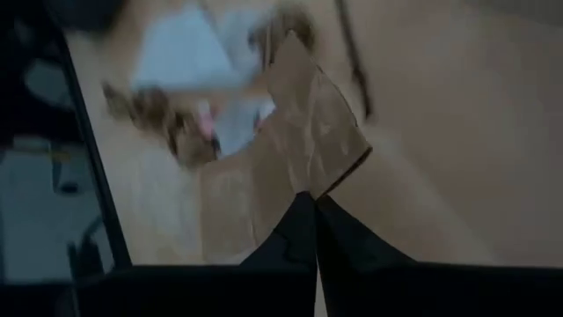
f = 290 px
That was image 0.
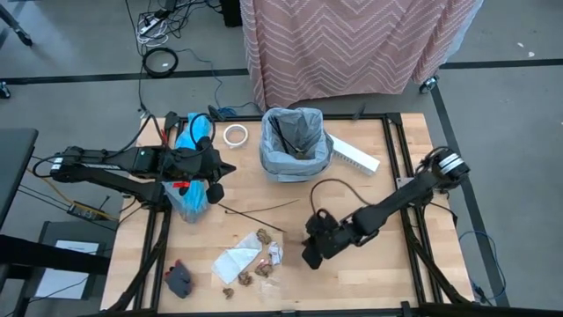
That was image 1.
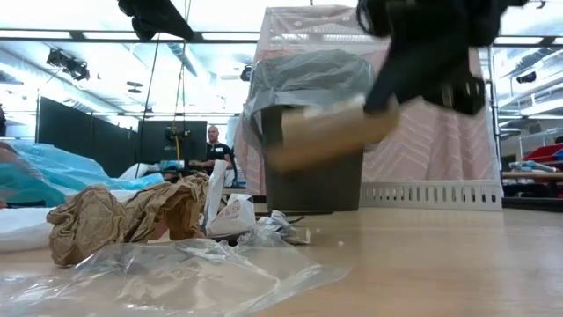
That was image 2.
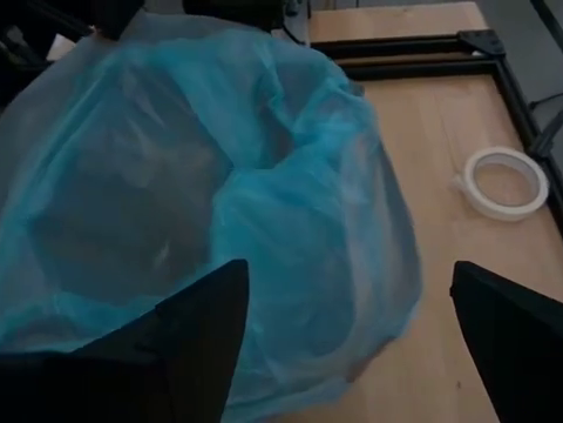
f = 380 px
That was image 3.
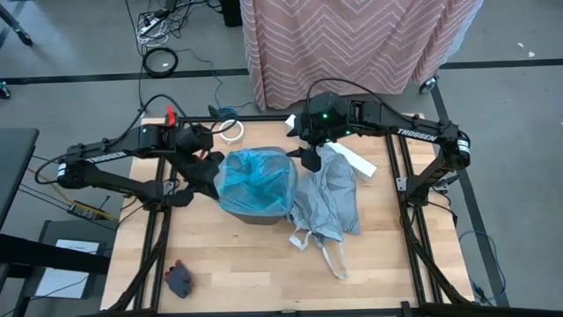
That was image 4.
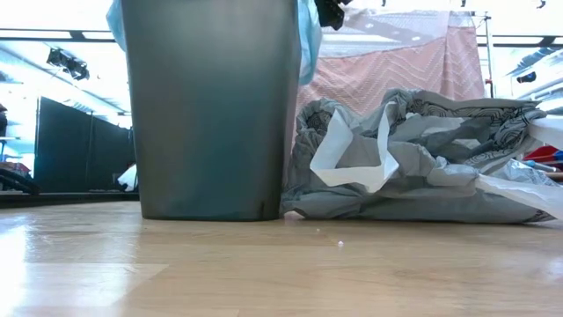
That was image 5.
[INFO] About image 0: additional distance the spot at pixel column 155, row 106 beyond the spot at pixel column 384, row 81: 7.0 centimeters.
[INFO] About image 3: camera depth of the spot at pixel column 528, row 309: 7.0 centimeters.
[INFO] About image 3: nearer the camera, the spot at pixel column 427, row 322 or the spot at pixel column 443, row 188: The spot at pixel column 427, row 322.
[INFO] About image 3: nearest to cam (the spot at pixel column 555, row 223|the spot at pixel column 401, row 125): The spot at pixel column 555, row 223.
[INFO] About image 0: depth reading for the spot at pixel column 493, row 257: 14.9 centimeters.
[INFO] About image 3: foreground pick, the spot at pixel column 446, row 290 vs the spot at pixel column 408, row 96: The spot at pixel column 446, row 290.
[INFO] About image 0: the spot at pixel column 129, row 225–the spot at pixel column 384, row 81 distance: 25.7 centimeters.
